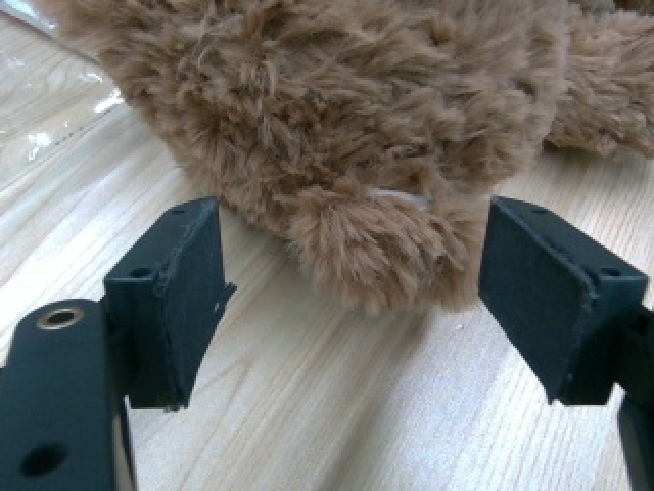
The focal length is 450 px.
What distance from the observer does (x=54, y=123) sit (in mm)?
188

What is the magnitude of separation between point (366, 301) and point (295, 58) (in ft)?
0.218

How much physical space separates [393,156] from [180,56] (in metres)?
0.068

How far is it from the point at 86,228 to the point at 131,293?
0.341 feet

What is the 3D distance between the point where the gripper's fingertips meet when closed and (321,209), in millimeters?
13

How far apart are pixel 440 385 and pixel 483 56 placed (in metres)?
0.095

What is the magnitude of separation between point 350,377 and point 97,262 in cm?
9.5

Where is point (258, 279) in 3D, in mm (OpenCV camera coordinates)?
(-24, 12, 155)

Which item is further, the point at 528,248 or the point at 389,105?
the point at 389,105

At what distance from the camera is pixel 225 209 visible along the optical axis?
0.170 m

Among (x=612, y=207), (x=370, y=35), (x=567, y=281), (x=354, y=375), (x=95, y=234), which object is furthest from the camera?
(x=612, y=207)

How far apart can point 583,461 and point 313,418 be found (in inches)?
3.18

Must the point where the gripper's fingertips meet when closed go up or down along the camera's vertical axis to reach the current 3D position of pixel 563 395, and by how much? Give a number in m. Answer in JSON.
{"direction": "down", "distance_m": 0.032}

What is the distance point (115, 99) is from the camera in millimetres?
199

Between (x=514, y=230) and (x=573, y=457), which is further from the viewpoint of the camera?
(x=573, y=457)

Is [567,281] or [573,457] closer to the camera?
[567,281]

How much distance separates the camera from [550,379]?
0.272ft

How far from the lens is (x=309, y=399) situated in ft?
0.437

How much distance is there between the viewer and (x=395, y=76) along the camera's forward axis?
11.6 cm

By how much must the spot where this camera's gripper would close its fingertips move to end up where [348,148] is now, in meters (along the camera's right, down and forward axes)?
(0.001, -0.023, 0.017)

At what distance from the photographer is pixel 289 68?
11.7cm

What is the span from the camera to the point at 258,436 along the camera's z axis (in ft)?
0.415

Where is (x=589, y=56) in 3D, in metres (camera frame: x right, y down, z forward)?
(0.107, -0.077, 0.179)

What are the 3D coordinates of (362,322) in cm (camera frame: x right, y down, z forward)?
(1.2, 2.6, 14.9)

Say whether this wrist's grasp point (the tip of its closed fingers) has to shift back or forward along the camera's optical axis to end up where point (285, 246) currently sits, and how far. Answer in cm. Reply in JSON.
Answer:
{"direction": "forward", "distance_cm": 5.5}

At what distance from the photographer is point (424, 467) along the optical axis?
0.412 ft

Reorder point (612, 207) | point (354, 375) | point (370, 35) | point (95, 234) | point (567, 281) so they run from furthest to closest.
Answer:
point (612, 207), point (95, 234), point (354, 375), point (370, 35), point (567, 281)
